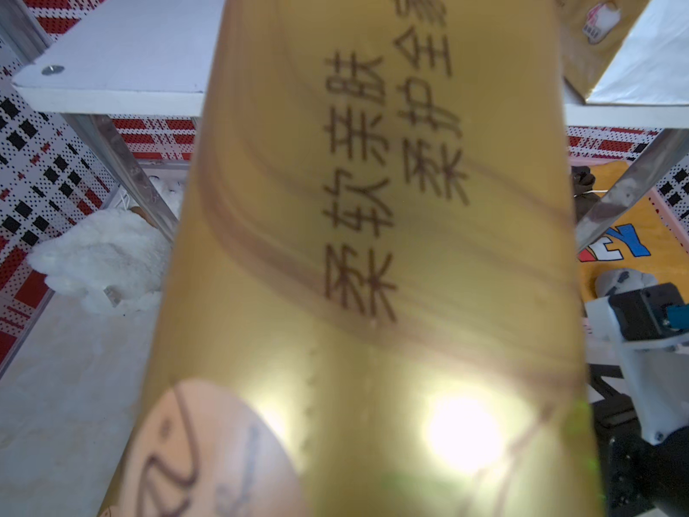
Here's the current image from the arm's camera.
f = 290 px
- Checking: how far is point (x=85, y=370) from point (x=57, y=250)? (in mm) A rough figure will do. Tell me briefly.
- About 164 millimetres.
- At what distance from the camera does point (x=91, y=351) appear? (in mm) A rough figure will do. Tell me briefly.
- The camera is 451 millimetres from point (x=91, y=351).
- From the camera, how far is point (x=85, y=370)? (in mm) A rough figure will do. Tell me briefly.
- 438 millimetres, roughly.
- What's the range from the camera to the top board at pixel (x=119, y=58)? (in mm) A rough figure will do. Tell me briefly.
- The depth is 213 millimetres.
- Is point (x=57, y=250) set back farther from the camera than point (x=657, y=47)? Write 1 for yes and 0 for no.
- 1
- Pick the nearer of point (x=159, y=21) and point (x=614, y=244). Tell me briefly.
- Should be point (x=159, y=21).
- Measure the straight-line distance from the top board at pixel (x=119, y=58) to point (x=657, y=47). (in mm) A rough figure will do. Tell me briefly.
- approx 340 millimetres
